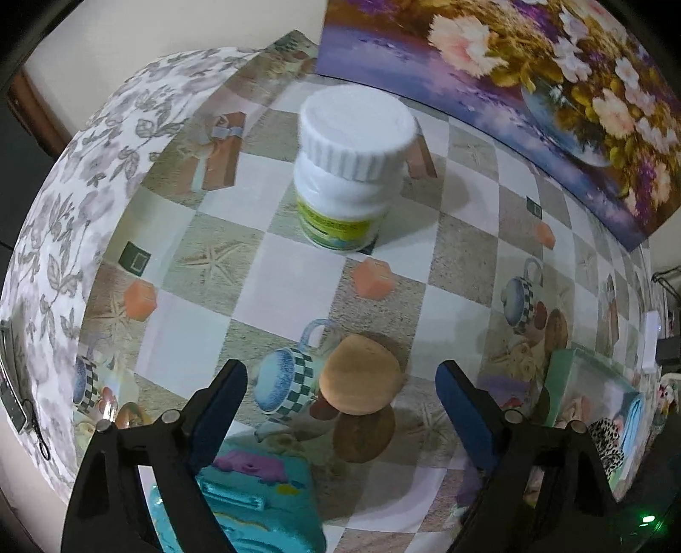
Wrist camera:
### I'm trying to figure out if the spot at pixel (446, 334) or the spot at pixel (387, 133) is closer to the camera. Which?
The spot at pixel (387, 133).

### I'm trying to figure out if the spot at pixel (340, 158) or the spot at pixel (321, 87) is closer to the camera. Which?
The spot at pixel (340, 158).

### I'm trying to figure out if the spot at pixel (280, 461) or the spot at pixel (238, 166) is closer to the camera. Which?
The spot at pixel (280, 461).

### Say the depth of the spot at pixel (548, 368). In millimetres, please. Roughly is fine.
181 millimetres.

